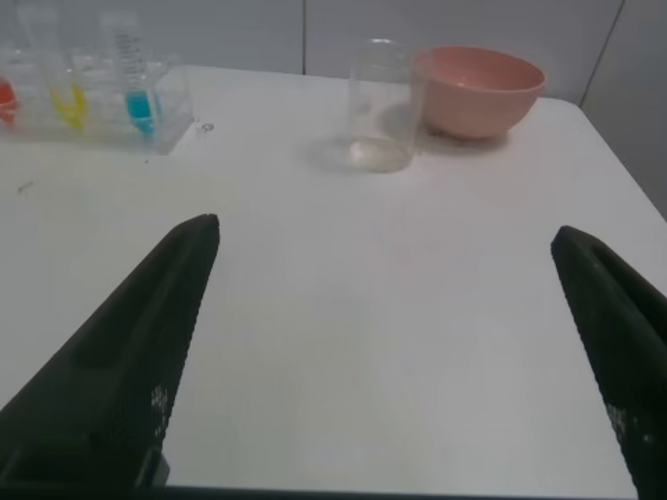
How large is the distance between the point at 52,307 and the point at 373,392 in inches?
8.60

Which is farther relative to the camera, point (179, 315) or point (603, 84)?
point (603, 84)

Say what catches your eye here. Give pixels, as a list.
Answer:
- beaker (380, 106)

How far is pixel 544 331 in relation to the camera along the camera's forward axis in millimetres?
297

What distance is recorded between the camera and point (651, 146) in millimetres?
658

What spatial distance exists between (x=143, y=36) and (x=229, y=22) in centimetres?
12.9

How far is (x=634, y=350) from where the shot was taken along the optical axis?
0.271 ft

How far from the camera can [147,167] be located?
0.443m

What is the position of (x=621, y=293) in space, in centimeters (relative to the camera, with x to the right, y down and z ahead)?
(6.0, 0.9, 9.1)

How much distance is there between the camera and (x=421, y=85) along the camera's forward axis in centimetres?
45.6

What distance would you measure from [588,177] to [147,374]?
1.616ft

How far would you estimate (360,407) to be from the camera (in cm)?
25.0

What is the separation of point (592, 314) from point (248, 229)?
305 mm

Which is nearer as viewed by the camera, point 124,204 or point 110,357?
point 110,357

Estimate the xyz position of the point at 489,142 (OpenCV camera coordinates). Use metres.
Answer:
(0.179, -0.123, 0.510)

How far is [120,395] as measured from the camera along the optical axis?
0.234 ft

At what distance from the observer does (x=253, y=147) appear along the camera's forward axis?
48.1 cm

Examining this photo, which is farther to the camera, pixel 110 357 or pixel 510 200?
pixel 510 200
